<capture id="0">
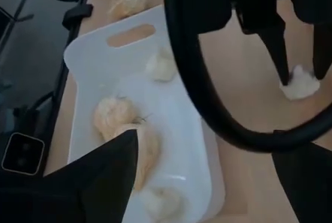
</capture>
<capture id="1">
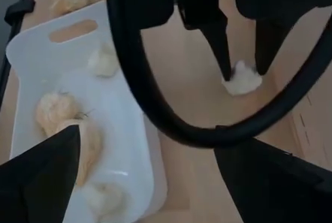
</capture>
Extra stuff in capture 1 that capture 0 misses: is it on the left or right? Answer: Right.
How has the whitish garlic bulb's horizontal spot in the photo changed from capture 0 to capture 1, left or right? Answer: Left.
